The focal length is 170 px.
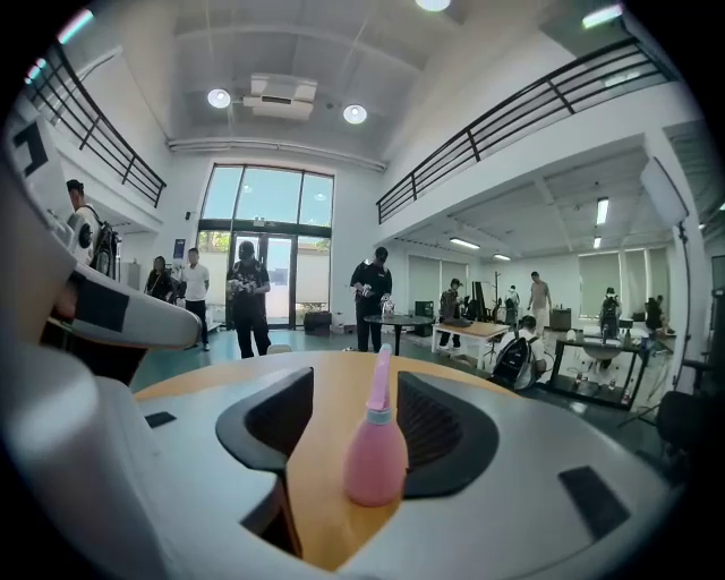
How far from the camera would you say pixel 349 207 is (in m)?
3.606

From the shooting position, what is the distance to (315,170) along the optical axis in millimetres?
3447

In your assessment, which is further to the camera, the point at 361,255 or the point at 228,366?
the point at 361,255

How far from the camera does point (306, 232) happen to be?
11.255 feet

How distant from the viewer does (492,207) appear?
202.7cm

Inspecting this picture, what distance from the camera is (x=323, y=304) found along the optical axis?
3.570 metres

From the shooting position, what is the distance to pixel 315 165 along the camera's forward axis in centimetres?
329.7

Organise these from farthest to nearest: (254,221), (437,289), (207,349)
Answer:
(437,289), (254,221), (207,349)

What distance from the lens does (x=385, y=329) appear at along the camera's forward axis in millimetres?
3784

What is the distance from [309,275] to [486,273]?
5.383 meters

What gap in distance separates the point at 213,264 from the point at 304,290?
1975mm

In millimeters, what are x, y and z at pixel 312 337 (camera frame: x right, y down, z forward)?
(-888, 873, 2940)

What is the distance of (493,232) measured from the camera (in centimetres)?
291.7

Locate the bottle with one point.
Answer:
(375, 453)

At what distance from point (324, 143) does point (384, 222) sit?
91.58 inches

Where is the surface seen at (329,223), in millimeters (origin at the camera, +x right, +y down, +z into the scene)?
(-720, -1430, 3615)

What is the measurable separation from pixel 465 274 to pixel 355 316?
12.345 ft

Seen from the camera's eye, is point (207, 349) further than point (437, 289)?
No
